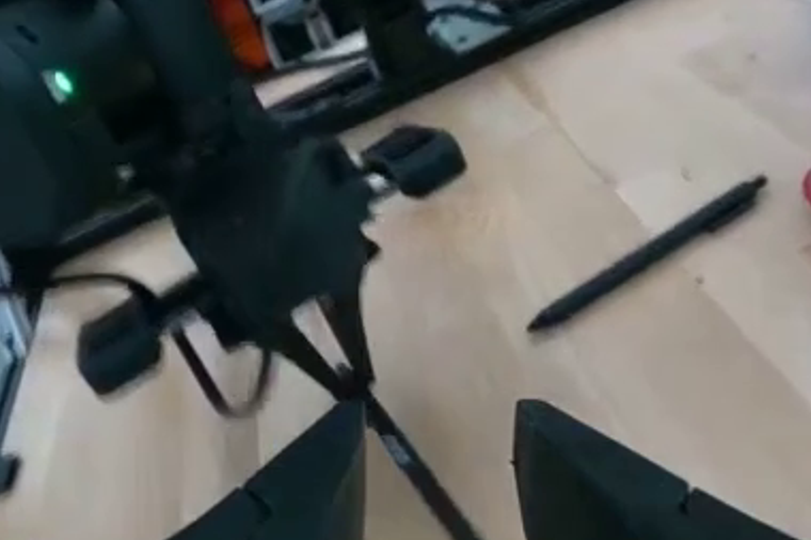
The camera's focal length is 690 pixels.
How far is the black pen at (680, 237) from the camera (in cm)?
35.9
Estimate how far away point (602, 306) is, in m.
0.34
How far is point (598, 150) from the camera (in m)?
0.43
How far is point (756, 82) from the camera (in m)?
0.42
